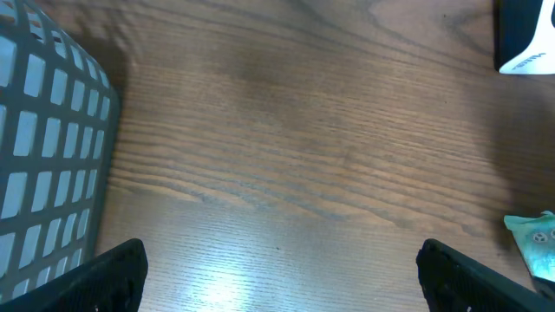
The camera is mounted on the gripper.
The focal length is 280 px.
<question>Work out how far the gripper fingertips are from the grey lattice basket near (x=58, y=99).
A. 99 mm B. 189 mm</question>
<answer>B. 189 mm</answer>
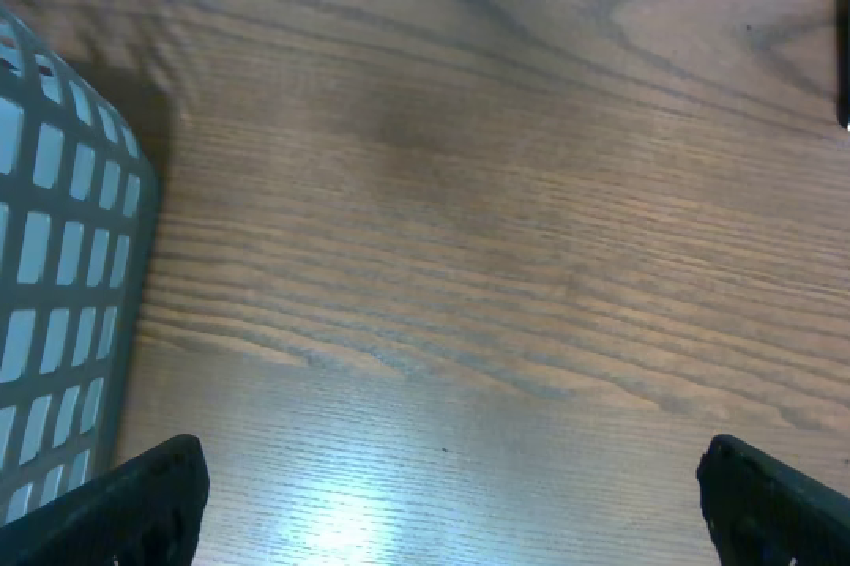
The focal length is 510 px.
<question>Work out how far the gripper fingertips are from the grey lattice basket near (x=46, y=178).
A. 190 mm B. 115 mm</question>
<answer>A. 190 mm</answer>
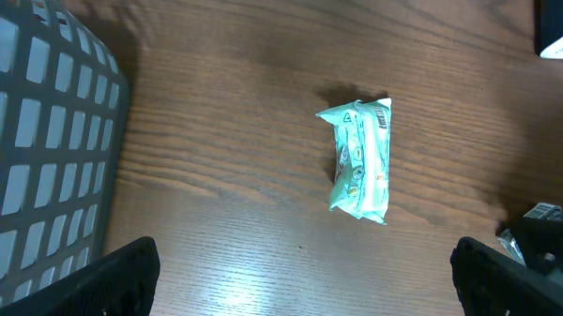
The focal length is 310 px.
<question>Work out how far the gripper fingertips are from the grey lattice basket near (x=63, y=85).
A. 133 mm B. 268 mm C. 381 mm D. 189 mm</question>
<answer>D. 189 mm</answer>
